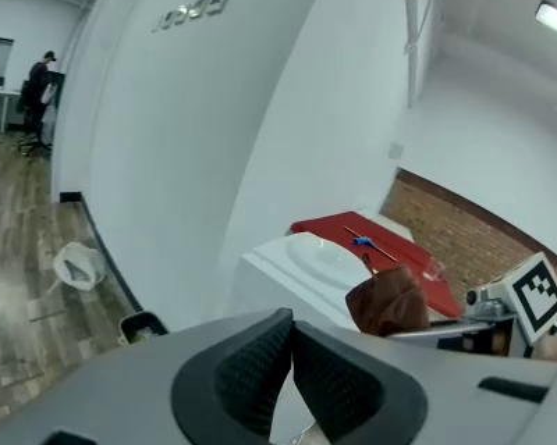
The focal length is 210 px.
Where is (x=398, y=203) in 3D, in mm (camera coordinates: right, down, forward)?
(1555, -245, 2474)

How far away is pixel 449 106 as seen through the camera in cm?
190.5

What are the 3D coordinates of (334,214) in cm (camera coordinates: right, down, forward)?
(37.6, -5.2, 136.9)

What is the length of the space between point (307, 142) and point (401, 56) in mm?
1167

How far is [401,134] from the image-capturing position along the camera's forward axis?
2255 millimetres

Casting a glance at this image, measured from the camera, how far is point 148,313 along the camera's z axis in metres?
0.818

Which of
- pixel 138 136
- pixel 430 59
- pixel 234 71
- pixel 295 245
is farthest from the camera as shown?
pixel 430 59

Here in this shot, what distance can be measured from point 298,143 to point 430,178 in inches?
93.25

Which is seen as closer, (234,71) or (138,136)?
(234,71)

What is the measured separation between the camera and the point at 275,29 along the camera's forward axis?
1.371 feet

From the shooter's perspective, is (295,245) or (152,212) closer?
(295,245)

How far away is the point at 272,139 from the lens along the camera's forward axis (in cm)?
51.8

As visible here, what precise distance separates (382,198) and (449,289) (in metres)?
1.855

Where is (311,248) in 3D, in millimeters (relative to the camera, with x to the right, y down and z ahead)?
(65, 52, 416)

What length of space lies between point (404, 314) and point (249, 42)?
674mm

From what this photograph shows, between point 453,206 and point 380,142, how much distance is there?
4.784 ft

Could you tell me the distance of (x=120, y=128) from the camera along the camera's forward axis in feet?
3.028

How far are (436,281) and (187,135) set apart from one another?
4.085 ft

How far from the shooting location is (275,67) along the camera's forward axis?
429 millimetres

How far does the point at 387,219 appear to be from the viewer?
8.126 feet

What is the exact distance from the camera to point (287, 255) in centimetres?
38.3

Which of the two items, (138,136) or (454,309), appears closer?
(454,309)

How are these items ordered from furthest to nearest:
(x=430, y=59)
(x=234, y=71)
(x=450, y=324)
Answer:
(x=430, y=59) > (x=234, y=71) > (x=450, y=324)
